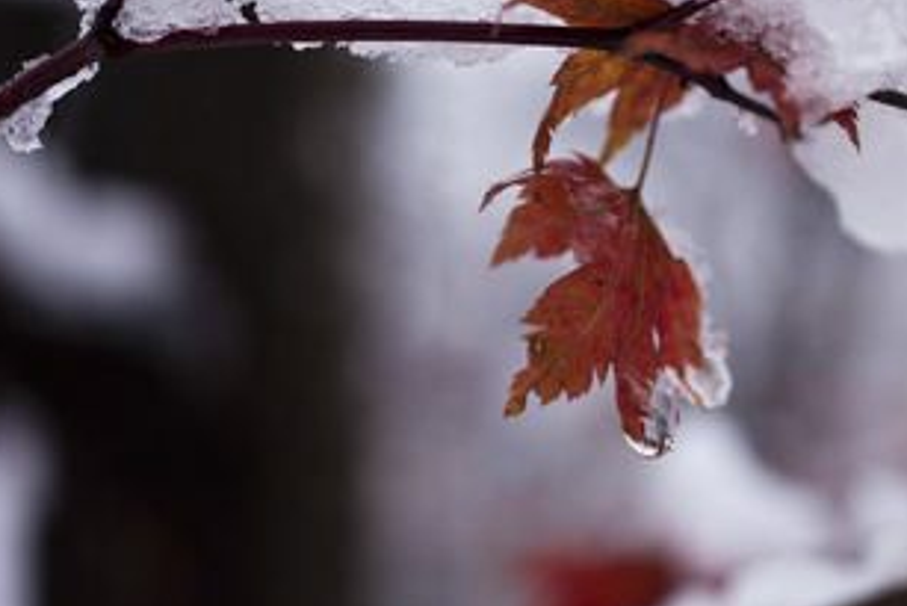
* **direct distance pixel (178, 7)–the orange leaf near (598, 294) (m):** 0.086
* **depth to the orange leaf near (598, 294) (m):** 0.304
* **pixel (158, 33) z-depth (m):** 0.262
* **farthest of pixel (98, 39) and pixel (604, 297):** pixel (604, 297)
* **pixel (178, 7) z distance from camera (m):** 0.265
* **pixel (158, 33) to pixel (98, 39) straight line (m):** 0.008
